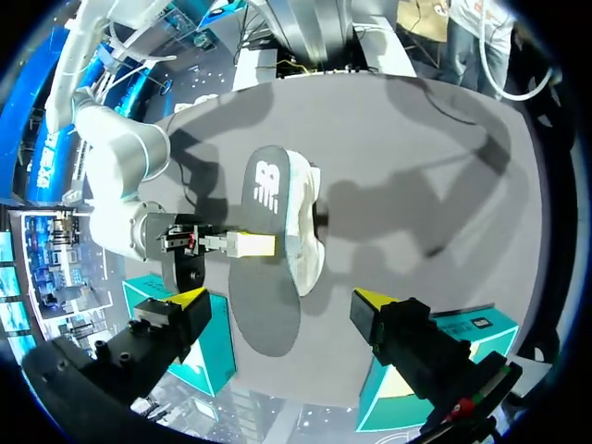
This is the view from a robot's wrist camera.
[request] Between the insole at x=269, y=306 and the shoe at x=304, y=223, how far is it?
[reply] About 0.160 metres apart.
[request] Tell me the distance between the spot at x=373, y=215 and the spot at x=284, y=241.
[reply] Around 0.257 metres, point to point.
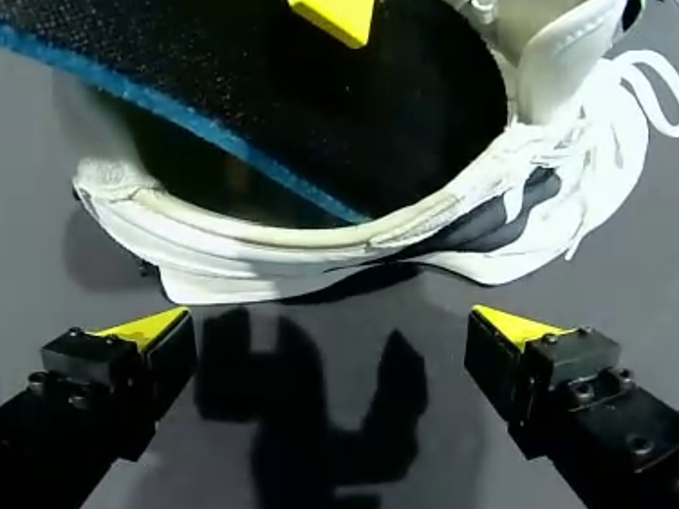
[request] Between the spot at x=490, y=239 and the spot at x=450, y=376, how far is it?
[reply] About 0.074 metres apart.
[request] Tell me the distance between the spot at x=645, y=231 and the spot at x=109, y=356.
[reply] Around 0.302 metres, point to point.
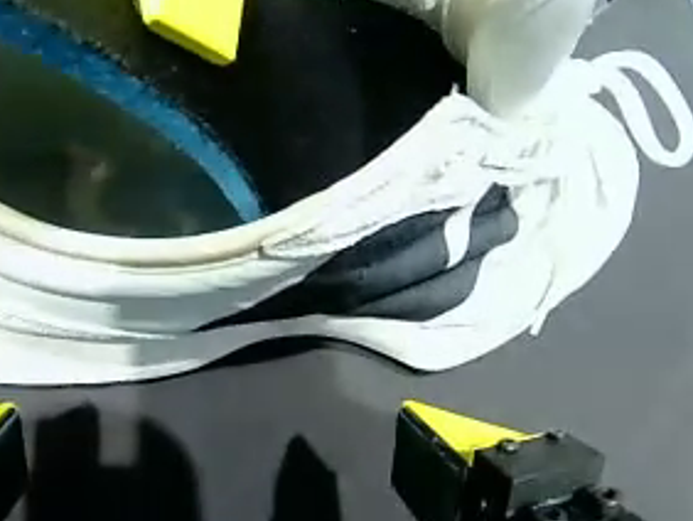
[request] Between the spot at x=274, y=384 and the spot at x=55, y=266, how far is it?
[reply] About 0.104 metres apart.
[request] Tell me the distance between the spot at x=180, y=87 and the spot at x=72, y=261.
[reply] Around 0.043 metres, point to point.
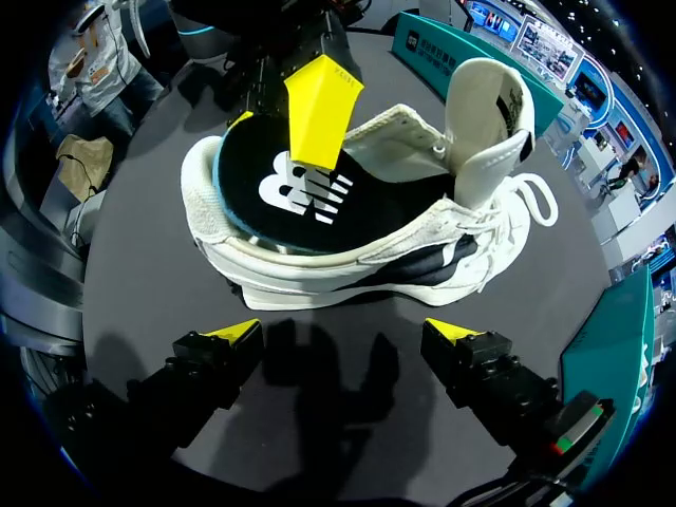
[request] Between the insole at x=297, y=194 and the spot at x=230, y=162, how far is it?
[reply] About 0.029 metres apart.
[request] Tell me the distance between the spot at x=369, y=113 and the spot at x=226, y=219.
[reply] Around 0.281 metres, point to point.
